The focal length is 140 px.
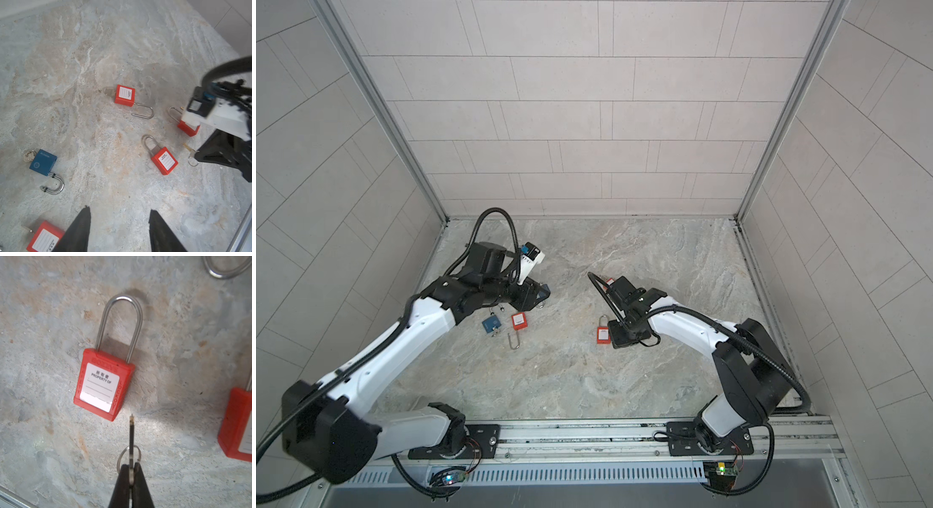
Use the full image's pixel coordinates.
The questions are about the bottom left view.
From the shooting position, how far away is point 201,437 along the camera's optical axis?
0.395ft

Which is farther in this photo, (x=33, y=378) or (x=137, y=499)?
(x=33, y=378)

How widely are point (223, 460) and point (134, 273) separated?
0.161m

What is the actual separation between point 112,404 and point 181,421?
0.062 meters

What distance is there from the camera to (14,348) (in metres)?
0.148

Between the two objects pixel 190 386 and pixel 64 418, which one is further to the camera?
pixel 64 418

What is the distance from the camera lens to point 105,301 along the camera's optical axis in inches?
4.59

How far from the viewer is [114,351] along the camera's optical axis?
0.124 meters

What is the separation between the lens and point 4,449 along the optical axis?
0.621ft

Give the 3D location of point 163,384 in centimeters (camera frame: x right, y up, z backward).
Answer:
(3.1, -0.3, -11.9)

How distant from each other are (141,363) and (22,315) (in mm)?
119

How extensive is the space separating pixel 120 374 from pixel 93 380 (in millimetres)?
23

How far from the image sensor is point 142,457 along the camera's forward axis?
5.47 inches

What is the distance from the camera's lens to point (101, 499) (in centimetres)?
16.6

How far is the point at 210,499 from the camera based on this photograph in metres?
0.131

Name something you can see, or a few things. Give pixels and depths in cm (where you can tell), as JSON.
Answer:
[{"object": "key", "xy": [131, 434]}, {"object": "red padlock", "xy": [105, 384], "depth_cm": 11.1}, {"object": "table", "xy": [9, 343], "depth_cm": 14.7}]

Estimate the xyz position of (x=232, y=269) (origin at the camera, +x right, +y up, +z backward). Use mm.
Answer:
(67, 66, -93)

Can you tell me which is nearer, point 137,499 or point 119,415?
point 137,499
